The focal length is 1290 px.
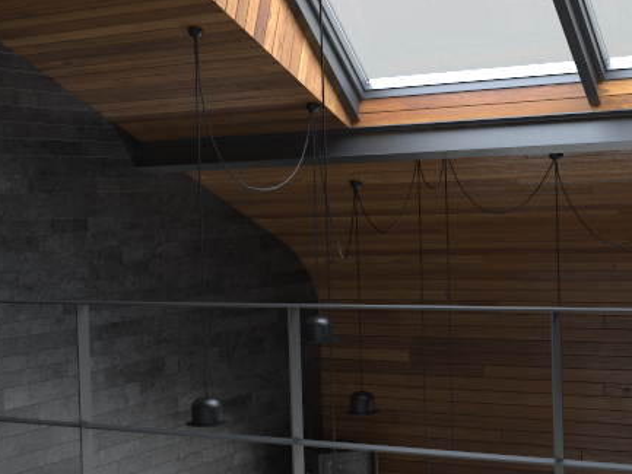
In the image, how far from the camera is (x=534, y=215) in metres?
7.90

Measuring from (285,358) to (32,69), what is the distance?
10.5 ft

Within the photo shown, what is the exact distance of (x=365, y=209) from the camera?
8.23 metres

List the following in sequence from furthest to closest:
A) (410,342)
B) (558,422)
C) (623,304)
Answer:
1. (410,342)
2. (623,304)
3. (558,422)

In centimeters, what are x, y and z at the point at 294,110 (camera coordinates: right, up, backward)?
(-12, 67, -688)

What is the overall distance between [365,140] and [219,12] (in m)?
1.37

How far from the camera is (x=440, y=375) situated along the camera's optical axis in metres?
9.20

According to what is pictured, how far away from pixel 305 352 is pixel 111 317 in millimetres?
2358

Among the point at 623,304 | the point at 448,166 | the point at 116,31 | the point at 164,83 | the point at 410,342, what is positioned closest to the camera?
the point at 116,31

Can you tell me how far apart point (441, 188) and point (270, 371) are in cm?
205

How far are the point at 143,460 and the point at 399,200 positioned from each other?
86.9 inches

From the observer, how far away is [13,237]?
6633mm

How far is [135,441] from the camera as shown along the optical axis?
755 cm

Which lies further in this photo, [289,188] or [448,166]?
[289,188]

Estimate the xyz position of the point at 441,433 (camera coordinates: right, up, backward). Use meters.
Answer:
(0.88, -1.39, -9.21)

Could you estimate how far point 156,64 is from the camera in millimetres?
6568

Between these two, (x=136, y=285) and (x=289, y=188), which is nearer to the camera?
(x=136, y=285)

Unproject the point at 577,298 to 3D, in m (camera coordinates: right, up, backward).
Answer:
(1.72, -0.40, -8.68)

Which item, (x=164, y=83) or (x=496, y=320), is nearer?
(x=164, y=83)

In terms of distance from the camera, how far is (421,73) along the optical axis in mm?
6897

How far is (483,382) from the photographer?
9.04 m

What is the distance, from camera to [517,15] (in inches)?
251

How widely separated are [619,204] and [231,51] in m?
2.58
